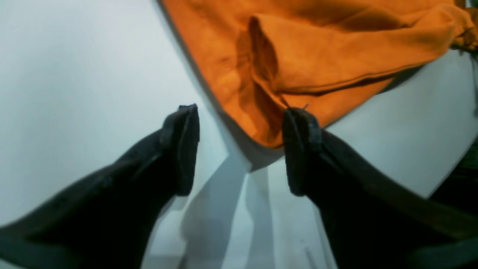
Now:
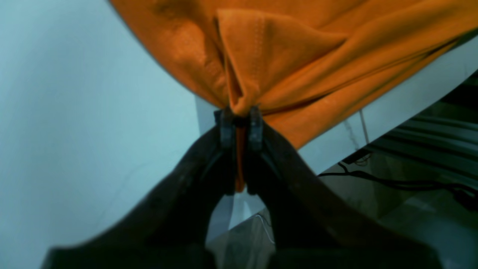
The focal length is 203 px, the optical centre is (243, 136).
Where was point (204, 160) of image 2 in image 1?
on the gripper
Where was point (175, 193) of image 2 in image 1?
on the gripper
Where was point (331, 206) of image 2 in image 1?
on the gripper
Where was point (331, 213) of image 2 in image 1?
on the gripper
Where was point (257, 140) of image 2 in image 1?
on the gripper
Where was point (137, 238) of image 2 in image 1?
on the gripper
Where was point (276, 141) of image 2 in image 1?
on the gripper
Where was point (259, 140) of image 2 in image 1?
on the gripper
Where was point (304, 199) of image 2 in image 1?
on the gripper
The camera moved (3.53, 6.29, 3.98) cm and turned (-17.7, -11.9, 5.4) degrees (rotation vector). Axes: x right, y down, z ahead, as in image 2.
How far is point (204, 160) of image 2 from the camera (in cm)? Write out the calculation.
In image 1: it moves with the camera, so can't triangulate
Depth by eye ≈ 7.8 cm
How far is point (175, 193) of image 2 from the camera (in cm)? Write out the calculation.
In image 1: it moves with the camera, so can't triangulate
Depth by eye ≈ 6.3 cm
